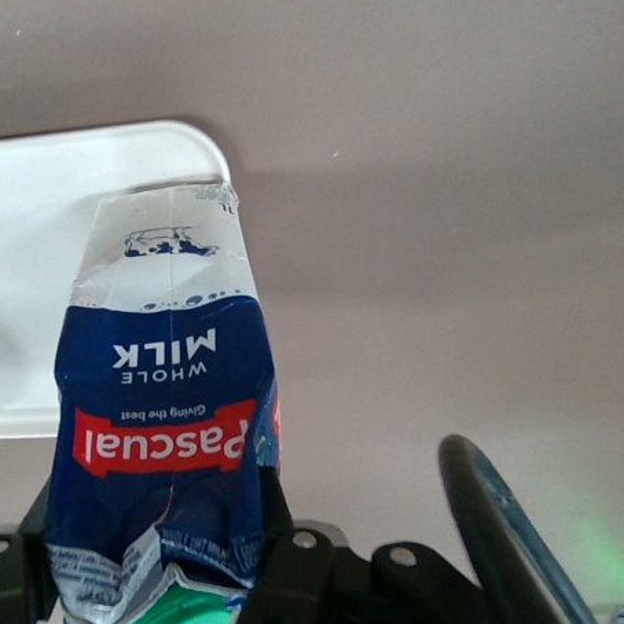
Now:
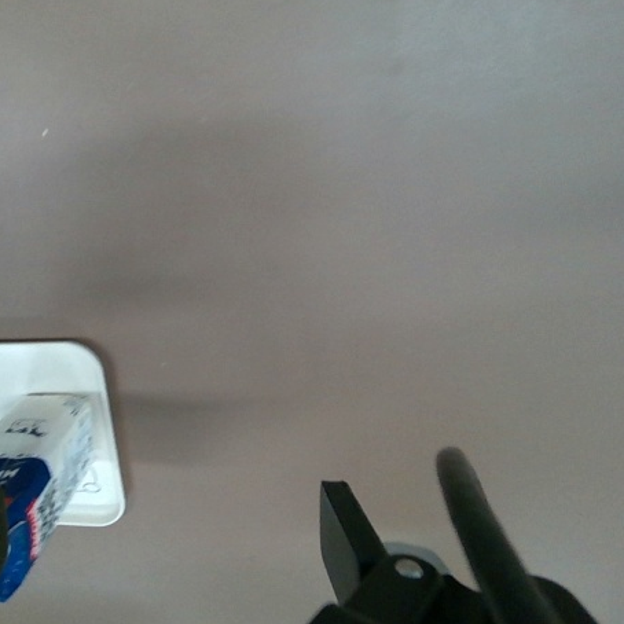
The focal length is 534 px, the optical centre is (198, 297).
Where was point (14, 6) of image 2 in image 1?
out of view
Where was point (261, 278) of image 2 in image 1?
out of view
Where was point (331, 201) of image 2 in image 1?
out of view
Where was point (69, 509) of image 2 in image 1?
hidden
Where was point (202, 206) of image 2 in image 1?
out of view
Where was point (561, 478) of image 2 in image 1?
out of view
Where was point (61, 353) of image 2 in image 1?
[150, 149]
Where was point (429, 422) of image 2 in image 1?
out of view
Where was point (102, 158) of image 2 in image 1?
out of view
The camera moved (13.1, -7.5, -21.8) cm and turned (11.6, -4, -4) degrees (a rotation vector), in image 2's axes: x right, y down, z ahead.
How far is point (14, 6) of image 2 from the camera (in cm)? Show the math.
In image 1: out of view, so can't triangulate
Estimated depth ≈ 41.5 cm
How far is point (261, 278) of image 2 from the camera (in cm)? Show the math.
In image 1: out of view, so can't triangulate
Estimated depth ≈ 46.2 cm
